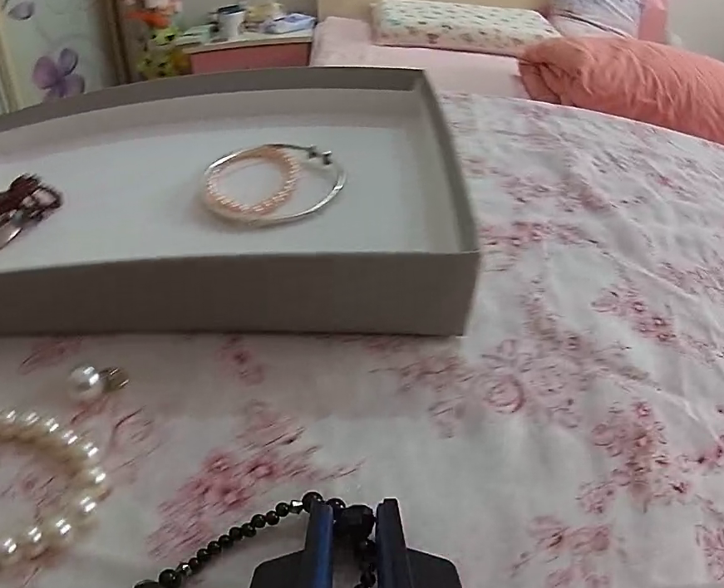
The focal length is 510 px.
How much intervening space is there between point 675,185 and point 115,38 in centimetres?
232.0

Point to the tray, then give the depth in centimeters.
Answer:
(156,310), 16.3 centimeters

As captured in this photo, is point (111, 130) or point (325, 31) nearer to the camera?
point (111, 130)

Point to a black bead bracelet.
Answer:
(223,555)

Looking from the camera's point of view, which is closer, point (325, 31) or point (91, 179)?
point (91, 179)

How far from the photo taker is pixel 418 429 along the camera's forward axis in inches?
5.70

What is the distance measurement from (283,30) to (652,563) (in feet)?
6.549

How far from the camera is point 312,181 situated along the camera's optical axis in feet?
0.824

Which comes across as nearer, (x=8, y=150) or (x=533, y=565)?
(x=533, y=565)

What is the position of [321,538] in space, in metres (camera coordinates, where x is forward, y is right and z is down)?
(0.095, -0.008, 0.049)

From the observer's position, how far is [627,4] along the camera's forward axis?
168.7cm

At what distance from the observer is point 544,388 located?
0.515 ft

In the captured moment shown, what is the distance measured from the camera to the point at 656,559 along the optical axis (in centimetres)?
11.1

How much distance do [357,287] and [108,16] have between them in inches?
91.77

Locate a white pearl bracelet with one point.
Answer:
[11, 497]

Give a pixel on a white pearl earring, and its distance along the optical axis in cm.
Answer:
(89, 380), 14.7 cm

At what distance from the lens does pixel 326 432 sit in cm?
14.4

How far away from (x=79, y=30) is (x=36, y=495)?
2.108 metres

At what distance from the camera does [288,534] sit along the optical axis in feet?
0.392

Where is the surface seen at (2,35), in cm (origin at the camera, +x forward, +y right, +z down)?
(113.4, -106.1, -85.7)

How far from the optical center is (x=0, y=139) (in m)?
0.315
